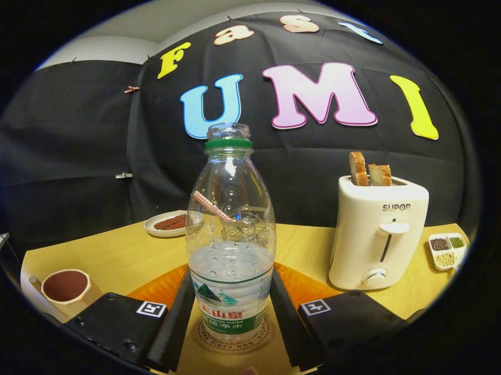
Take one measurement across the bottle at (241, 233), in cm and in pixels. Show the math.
True size: about 5.7 cm
Opposite edges: (186, 233), (275, 233)
Apparent size = 275 - 186 = 89 px
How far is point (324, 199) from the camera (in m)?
0.45
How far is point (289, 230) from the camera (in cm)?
42.8
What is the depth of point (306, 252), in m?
0.30
